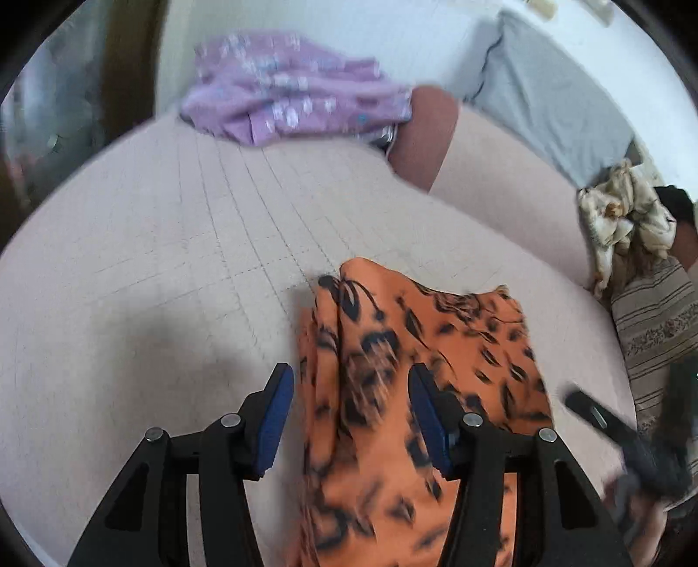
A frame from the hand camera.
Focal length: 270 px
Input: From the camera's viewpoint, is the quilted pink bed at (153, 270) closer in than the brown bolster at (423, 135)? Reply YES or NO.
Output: YES
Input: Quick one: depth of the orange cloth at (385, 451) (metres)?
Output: Around 0.139 m.
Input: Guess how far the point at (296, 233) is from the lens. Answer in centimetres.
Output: 29.1 cm from the camera.
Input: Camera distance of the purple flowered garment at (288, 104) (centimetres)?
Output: I'd estimate 38.5 cm.
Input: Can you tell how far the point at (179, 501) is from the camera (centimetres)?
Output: It's 5.2 cm away.
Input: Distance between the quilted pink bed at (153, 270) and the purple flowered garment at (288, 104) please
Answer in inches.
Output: That's roughly 15.0 in.
